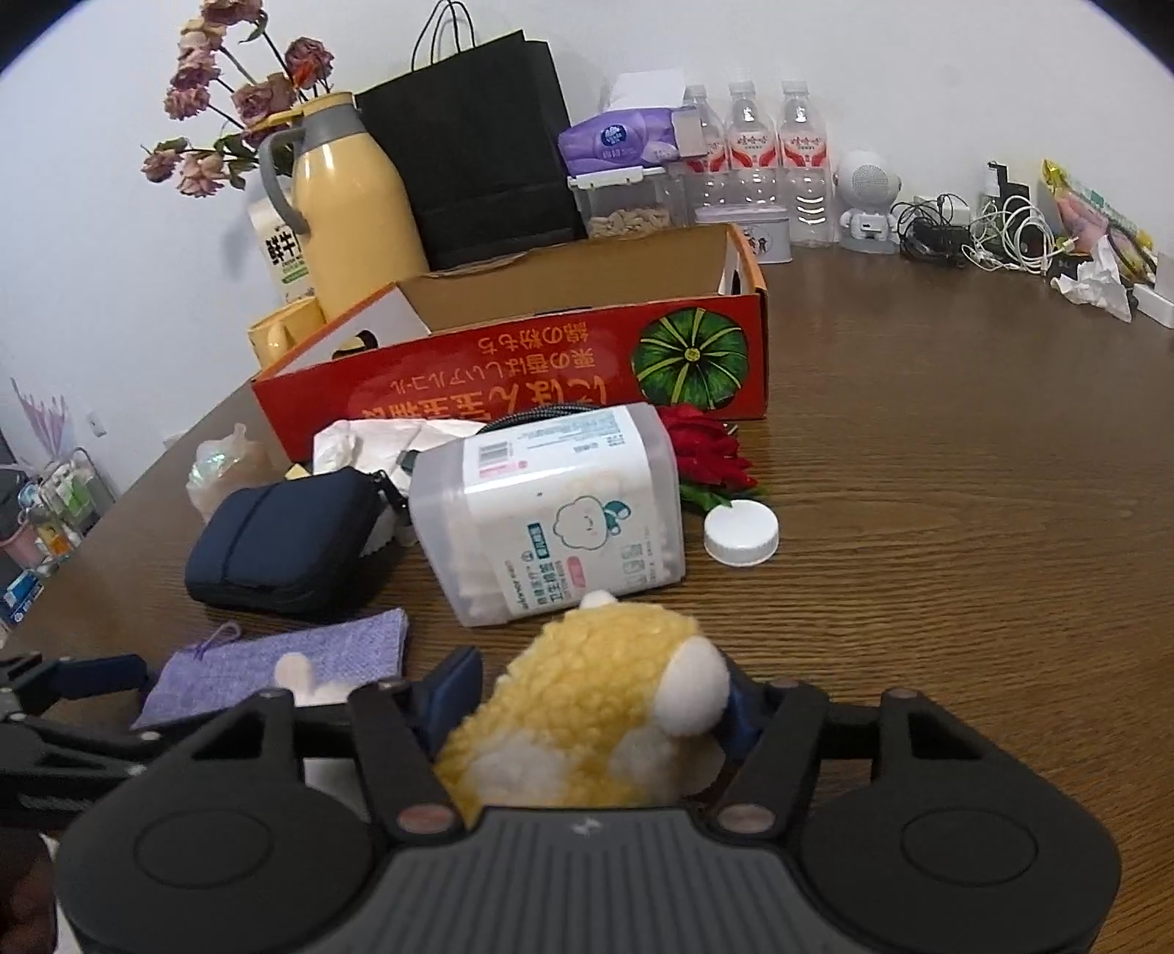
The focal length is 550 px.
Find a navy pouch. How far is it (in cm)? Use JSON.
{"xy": [279, 548], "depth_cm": 20.7}
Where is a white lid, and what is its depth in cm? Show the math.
Pixel: (743, 531)
Opposite edges: (704, 533), (778, 533)
Size in pixels = 778 - 704 = 74 px
Real size ≈ 2.9 cm
Distance from the camera = focal length * real size / size in pixels = 550 * 2.9 / 74 = 21.6 cm
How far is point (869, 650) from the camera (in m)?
0.162
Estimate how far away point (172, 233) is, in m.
0.742
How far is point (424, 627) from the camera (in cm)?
20.8
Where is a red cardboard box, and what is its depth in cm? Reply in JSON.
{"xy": [662, 316], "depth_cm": 24.8}
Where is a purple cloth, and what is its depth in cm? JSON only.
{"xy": [205, 677], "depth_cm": 20.0}
